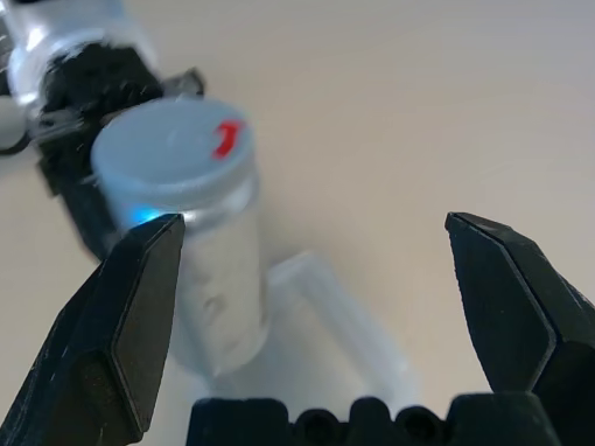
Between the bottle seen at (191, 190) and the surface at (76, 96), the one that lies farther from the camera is the surface at (76, 96).
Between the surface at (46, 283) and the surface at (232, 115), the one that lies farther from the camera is the surface at (46, 283).
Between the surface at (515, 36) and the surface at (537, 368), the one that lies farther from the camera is the surface at (515, 36).
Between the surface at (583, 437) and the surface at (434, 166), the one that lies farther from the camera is the surface at (434, 166).
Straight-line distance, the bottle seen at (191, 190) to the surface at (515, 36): 57 cm.
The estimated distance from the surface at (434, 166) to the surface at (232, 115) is 29 cm.
